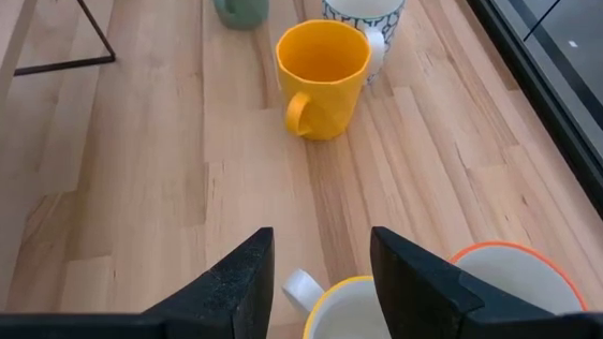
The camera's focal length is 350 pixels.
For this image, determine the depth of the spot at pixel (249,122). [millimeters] 413 mm
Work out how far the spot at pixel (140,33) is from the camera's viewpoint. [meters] 0.501 m
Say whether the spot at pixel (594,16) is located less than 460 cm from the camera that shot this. yes
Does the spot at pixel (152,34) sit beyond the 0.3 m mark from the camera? yes
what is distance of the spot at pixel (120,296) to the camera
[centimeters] 31.2 cm
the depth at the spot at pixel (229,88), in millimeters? 442 mm
